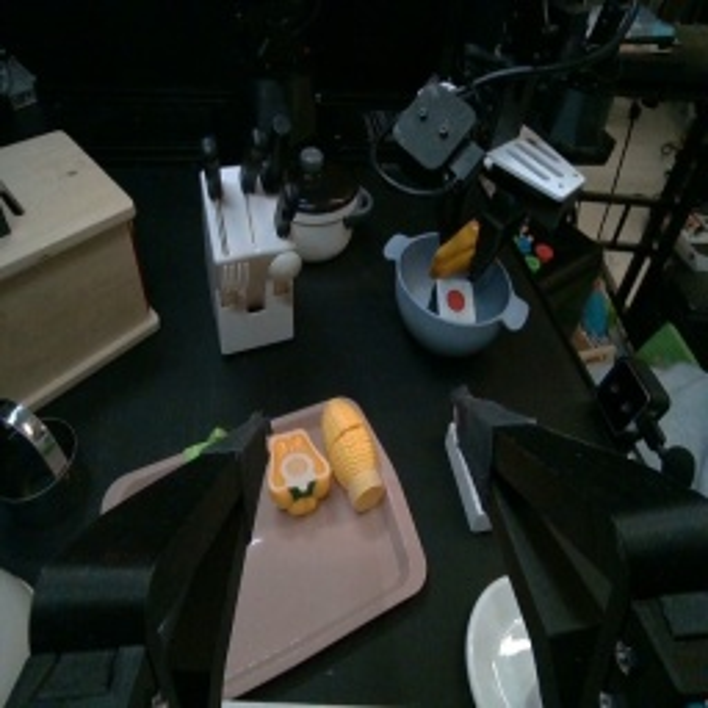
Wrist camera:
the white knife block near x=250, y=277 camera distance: 0.37 meters
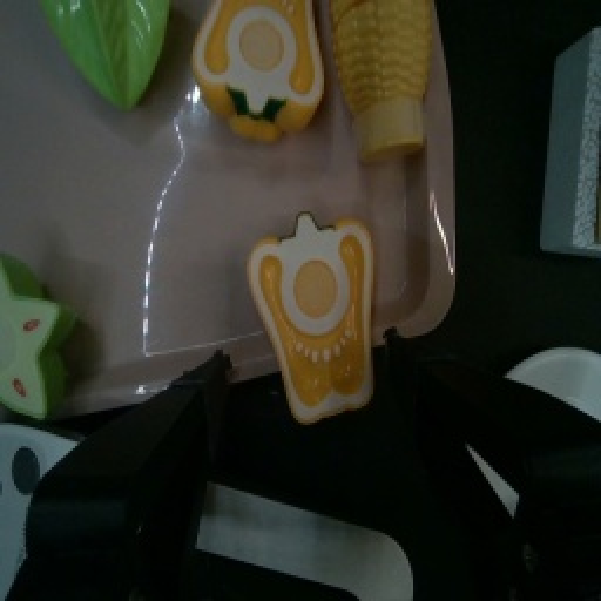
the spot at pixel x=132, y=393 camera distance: 0.15 meters
